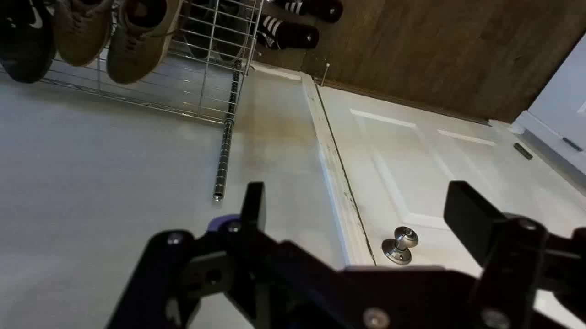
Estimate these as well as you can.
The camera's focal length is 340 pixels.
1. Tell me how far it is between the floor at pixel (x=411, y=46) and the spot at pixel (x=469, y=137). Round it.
A straight line from the floor at pixel (x=411, y=46) to the spot at pixel (x=469, y=137) would be 0.5 m long.
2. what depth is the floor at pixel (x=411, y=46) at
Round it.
The floor at pixel (x=411, y=46) sits 1.5 m from the camera.
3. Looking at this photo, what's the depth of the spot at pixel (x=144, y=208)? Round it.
The camera is separated from the spot at pixel (x=144, y=208) by 0.6 m.
